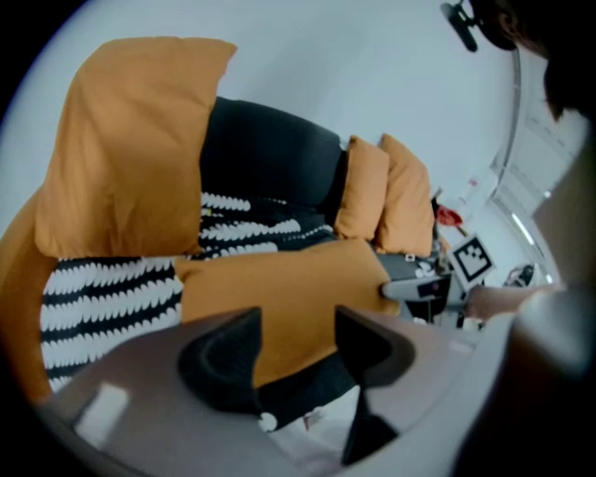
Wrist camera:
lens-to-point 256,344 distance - 3.1 inches
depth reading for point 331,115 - 15.0 inches
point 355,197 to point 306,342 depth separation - 11.2 inches
